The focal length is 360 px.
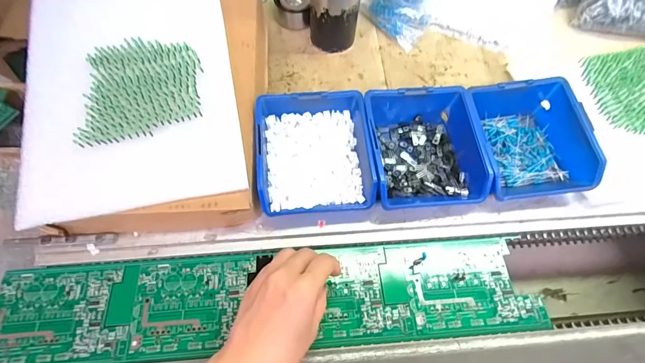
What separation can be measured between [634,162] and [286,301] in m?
0.439

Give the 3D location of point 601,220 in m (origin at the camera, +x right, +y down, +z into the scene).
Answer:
(0.312, 0.044, 0.405)

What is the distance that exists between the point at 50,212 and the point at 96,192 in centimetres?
4.3

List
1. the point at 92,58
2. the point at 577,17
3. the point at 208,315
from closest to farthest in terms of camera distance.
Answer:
the point at 208,315, the point at 92,58, the point at 577,17

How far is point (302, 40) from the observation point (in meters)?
0.513

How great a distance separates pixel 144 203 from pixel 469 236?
0.335 metres

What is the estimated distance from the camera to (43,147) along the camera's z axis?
0.347 meters

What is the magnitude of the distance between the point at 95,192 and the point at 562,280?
557 millimetres

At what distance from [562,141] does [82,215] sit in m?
0.513

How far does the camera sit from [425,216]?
15.47 inches

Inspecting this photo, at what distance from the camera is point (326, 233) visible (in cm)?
38.4

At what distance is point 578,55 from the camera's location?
0.512m

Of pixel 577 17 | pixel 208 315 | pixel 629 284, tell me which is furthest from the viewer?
pixel 577 17

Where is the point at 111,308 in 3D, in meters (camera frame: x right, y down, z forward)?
(-0.202, 0.122, 0.347)

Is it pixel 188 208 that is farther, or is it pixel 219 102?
pixel 219 102

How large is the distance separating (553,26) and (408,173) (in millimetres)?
341

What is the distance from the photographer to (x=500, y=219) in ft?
1.287

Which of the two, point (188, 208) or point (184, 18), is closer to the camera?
point (188, 208)

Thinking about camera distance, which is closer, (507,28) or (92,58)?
(92,58)

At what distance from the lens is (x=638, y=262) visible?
0.473 m

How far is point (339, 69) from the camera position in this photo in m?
0.492

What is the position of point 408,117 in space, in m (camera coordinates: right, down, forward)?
(0.108, -0.080, 0.453)

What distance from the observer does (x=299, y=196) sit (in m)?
0.379
